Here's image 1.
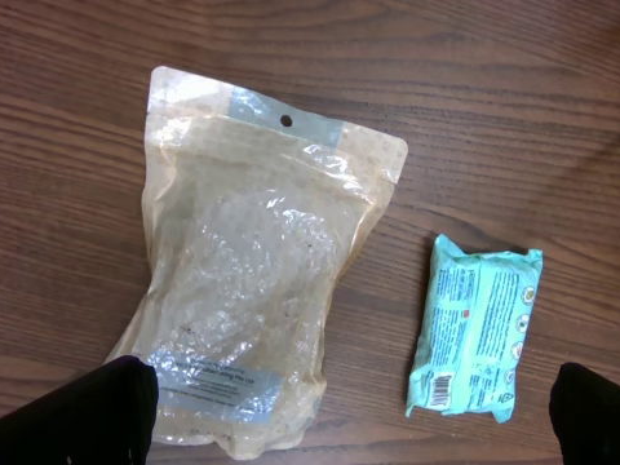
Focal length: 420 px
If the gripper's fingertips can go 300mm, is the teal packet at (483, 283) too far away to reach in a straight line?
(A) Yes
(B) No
B

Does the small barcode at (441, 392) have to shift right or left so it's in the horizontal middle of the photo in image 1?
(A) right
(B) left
B

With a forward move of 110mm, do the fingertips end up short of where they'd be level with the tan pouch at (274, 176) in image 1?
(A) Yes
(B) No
A

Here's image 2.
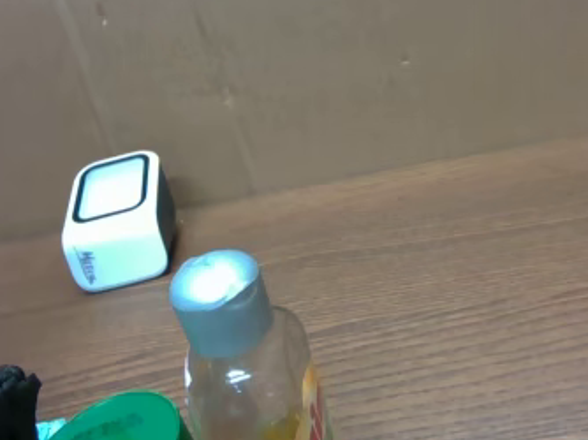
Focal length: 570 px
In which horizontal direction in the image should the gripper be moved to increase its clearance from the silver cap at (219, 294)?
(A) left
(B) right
B

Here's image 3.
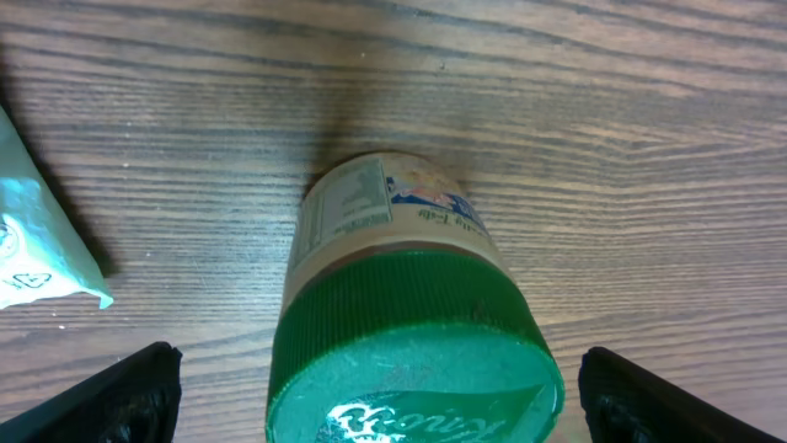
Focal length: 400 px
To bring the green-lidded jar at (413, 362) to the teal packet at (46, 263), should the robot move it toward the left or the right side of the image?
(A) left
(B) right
A

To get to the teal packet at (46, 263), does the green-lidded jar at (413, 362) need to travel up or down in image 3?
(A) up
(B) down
A

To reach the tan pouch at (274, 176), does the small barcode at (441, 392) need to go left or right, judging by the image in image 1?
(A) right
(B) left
B

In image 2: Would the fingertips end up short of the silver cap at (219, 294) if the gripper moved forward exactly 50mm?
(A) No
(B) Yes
B

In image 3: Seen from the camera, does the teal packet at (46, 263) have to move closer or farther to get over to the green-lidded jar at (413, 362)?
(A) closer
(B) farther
A

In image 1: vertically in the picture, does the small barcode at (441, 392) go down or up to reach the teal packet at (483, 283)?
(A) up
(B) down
A

